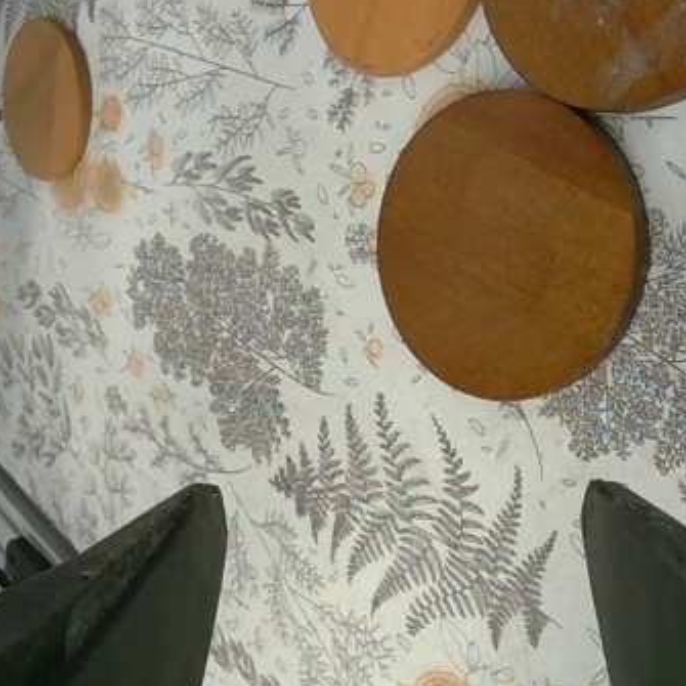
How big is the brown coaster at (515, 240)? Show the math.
Physical span ≈ 10.7 cm
Edges: (512, 91), (512, 400)
Span in pixels = 400 - 91 = 309 px
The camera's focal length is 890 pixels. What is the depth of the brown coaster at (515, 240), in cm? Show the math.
Depth = focal length * physical span / span in pixels = 890 * 10.7 / 309 = 30.8 cm
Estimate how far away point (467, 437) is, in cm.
34.9
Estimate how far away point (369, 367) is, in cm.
37.8
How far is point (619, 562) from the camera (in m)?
0.125
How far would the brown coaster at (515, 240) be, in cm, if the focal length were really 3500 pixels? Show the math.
Depth = focal length * physical span / span in pixels = 3500 * 10.7 / 309 = 121.2 cm
